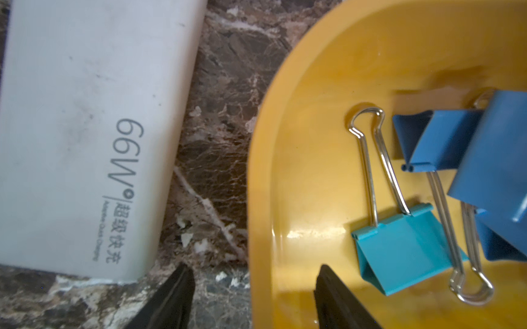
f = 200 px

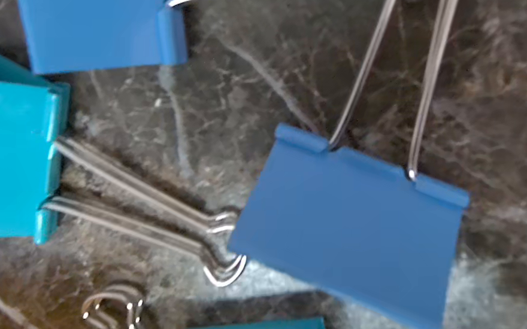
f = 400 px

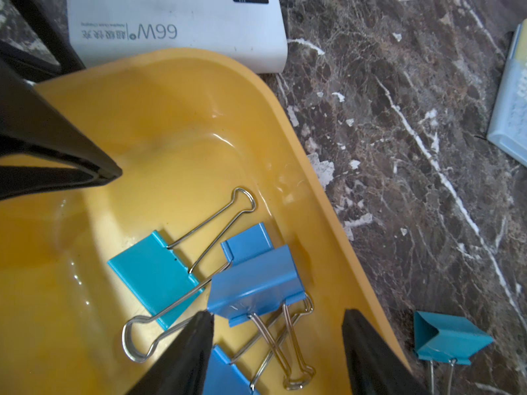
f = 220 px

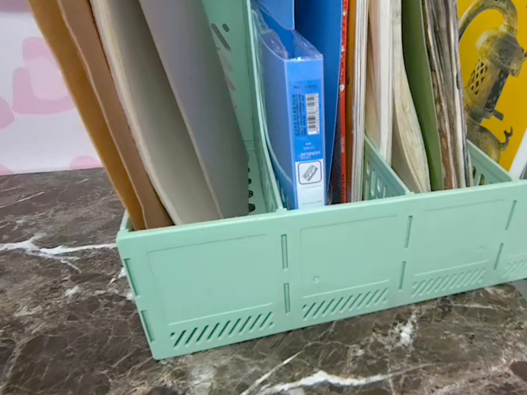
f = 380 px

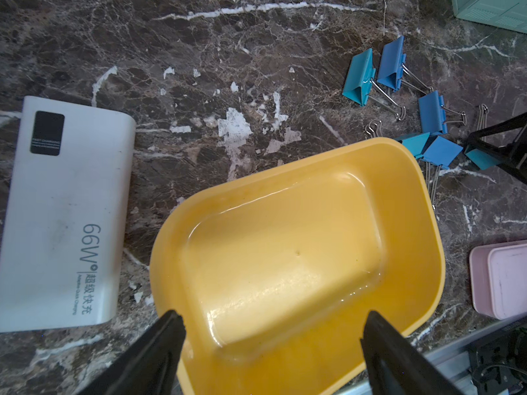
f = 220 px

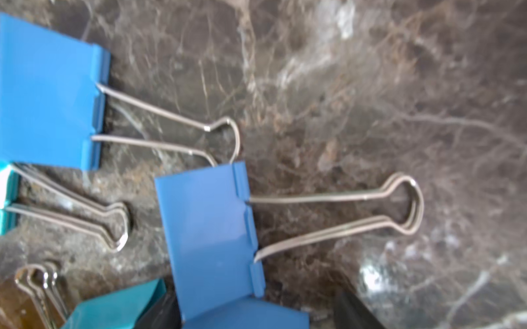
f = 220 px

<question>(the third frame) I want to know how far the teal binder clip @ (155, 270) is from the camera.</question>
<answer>Roughly 14.6 cm.</answer>
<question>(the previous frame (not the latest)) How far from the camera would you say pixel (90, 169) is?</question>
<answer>The depth is 16.5 cm.</answer>
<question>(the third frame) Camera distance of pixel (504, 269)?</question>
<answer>The camera is 20.3 cm from pixel (504, 269).</answer>
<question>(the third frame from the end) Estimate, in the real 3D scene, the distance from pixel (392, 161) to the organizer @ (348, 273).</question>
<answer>Roughly 9.8 cm.</answer>
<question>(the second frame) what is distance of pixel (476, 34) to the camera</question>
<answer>Close to 8.4 cm.</answer>
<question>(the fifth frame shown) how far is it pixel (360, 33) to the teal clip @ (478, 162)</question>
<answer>Just about 24.0 cm.</answer>
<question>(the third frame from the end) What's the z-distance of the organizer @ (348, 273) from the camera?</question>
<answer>Roughly 24.3 cm.</answer>
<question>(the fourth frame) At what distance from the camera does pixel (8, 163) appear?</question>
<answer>About 51.3 cm.</answer>
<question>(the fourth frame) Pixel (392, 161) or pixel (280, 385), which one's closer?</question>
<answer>pixel (280, 385)</answer>
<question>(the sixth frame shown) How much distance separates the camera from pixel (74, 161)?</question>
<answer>Close to 9.5 cm.</answer>
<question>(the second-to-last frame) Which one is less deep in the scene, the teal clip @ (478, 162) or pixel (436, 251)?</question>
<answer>pixel (436, 251)</answer>
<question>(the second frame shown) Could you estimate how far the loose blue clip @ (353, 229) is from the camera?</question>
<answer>It's 9.4 cm away.</answer>
